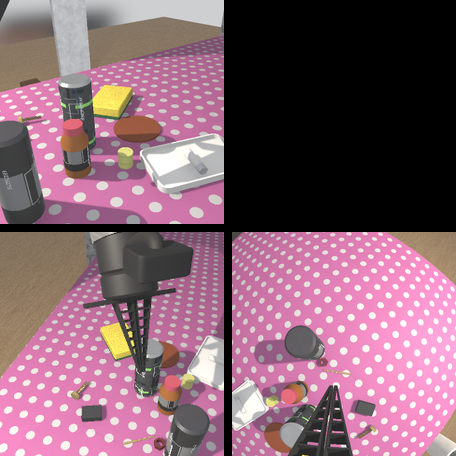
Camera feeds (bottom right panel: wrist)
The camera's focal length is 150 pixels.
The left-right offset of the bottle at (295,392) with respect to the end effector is 9 cm left.
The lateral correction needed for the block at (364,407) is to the right.
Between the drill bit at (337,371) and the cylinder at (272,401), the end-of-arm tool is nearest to the drill bit.
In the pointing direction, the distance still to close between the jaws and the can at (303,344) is 8 cm.
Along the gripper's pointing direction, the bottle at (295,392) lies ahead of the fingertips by 8 cm.
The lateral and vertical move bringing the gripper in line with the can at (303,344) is 6 cm left and 1 cm up.
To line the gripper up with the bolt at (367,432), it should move 6 cm right and 23 cm down.
